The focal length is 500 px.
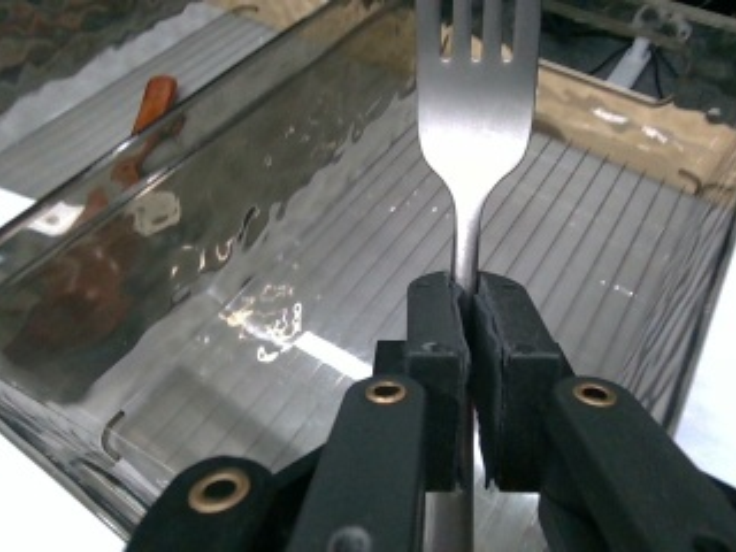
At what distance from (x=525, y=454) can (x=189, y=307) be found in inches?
6.22

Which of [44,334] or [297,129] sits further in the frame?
[297,129]

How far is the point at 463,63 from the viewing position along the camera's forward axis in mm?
102

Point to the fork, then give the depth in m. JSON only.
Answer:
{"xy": [474, 113], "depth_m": 0.103}

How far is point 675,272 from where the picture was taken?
19.5 centimetres

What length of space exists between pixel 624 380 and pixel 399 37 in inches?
7.10

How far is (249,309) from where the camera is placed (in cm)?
21.4

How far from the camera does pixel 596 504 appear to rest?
5.3 cm

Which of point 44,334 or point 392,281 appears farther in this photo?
point 392,281

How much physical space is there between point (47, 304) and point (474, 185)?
131mm

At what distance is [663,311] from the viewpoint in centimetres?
17.8

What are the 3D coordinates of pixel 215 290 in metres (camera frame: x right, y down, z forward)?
(-0.060, 0.006, 0.205)

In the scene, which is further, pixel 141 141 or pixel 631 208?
pixel 631 208

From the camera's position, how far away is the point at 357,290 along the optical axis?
215 millimetres

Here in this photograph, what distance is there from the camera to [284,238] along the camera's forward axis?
22.6 centimetres

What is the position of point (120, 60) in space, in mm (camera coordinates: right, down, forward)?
(-147, -129, 312)

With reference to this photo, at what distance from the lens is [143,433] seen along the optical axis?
190 millimetres

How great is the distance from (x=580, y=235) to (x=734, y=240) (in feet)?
0.31
